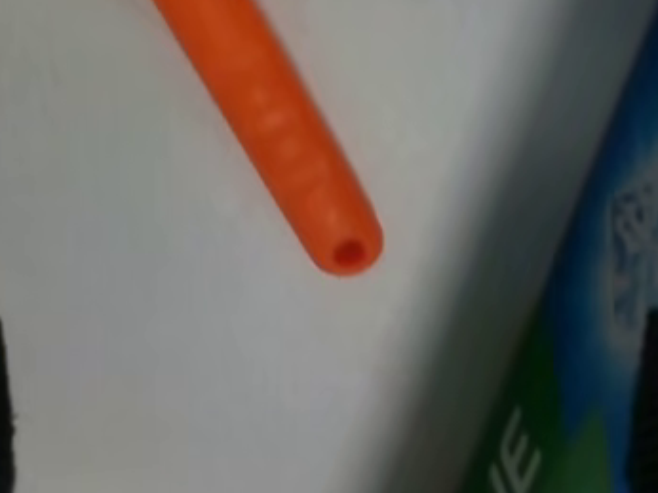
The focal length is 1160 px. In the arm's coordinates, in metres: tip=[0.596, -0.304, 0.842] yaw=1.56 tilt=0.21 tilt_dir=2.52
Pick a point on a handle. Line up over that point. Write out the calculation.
Handle: pixel (255, 103)
Where the gripper would land: (255, 170)
Gap right in the picture ≈ -0.001 m
Gap up in the picture ≈ 0.013 m
Picture right, in the arm's axes = (cos(yaw), sin(yaw)) = (cos(1.56), sin(1.56)) = (0.011, 1.000)
Picture up, in the arm's axes = (-sin(yaw), cos(yaw)) = (-1.000, 0.011)
Move = gap right × picture right + gap up × picture up = -0.001 × (0.011, 1.000) + 0.013 × (-1.000, 0.011) = (-0.013, -0.001) m
Goal = tip + move = (0.596, -0.304) + (-0.013, -0.001) = (0.583, -0.305) m
Length of the move = √((-0.013)² + (-0.001)²) = 0.013 m
Lined up before moving (within 0.02 m)? 0.013 < 0.02, so yes
